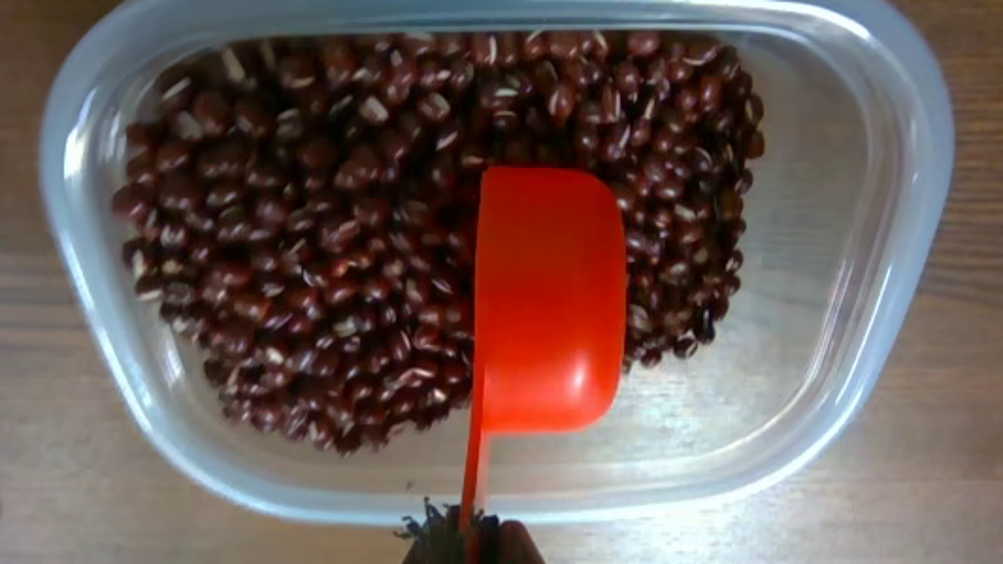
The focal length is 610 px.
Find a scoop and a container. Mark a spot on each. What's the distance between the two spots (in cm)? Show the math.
Scoop: at (551, 225), depth ≈ 11.2 cm
Container: at (723, 419), depth ≈ 22.9 cm
Offset in the image plane ≈ 9.4 cm
Depth offset = 22.9 - 11.2 = 11.7 cm
Straight-line distance = √(offset in the image plane² + depth offset²) = √(9.4² + 11.7²) = 15.0 cm
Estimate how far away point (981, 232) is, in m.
0.191
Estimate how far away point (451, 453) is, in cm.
23.5
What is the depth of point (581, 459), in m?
0.239
